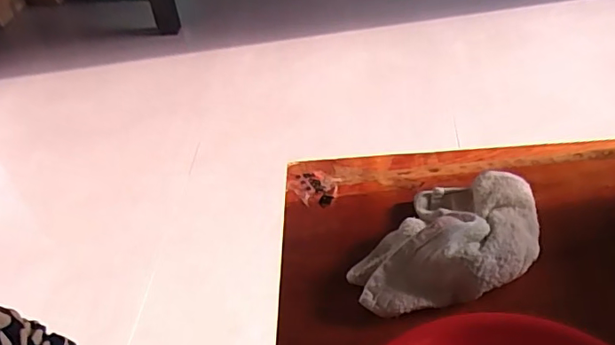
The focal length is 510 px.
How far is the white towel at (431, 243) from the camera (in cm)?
48.4
